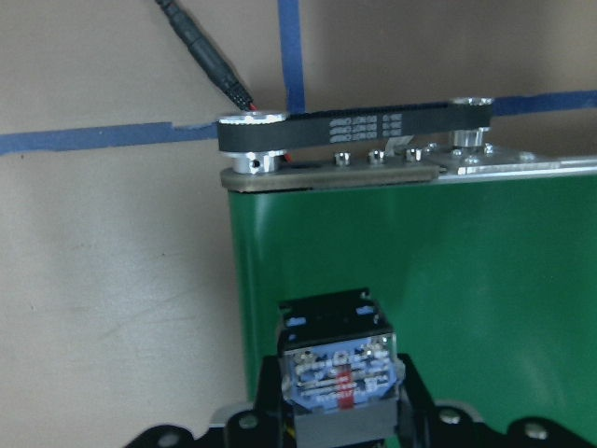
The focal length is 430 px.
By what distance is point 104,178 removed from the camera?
21.9cm

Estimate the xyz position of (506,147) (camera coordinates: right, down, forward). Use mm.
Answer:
(117, -45, 246)

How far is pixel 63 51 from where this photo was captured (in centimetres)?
19.8

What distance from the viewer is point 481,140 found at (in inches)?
7.77

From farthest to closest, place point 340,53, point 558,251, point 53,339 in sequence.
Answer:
point 53,339
point 340,53
point 558,251

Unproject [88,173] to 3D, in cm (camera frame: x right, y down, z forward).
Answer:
(-10.7, -2.6, 21.7)

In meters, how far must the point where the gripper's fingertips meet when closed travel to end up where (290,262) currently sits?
0.05

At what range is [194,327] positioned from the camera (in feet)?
0.83

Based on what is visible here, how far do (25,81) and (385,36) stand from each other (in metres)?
0.17

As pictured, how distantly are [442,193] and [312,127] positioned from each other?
0.189 feet

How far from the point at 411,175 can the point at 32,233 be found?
0.628 ft

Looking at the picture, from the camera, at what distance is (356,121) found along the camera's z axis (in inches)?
6.57

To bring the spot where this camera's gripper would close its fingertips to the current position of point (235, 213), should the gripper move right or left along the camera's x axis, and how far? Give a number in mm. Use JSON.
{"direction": "left", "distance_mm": 37}

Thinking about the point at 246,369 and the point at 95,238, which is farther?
the point at 95,238

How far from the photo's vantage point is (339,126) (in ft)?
0.54

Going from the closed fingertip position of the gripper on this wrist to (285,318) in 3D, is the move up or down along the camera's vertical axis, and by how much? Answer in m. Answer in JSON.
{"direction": "up", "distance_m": 0.026}

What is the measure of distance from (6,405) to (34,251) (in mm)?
102

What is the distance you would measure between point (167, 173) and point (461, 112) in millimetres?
145

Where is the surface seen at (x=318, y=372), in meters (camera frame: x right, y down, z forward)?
(0.005, 0.044, 0.131)

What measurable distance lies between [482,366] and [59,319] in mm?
223

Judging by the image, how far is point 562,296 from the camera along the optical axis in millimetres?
199

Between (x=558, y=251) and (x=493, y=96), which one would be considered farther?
(x=493, y=96)

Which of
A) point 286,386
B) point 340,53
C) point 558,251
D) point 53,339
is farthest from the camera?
point 53,339

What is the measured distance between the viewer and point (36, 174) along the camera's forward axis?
0.21 meters

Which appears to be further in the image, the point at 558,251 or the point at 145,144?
the point at 145,144

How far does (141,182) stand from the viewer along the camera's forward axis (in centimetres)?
22.2

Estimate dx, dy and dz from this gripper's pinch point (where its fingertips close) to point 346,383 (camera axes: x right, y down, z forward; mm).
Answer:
(1, -10, -29)
